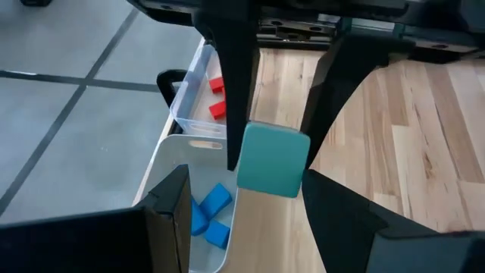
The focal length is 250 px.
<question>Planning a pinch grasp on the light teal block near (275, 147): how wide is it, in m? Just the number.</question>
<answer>0.029</answer>
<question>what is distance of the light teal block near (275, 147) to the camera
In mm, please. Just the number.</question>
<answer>109</answer>
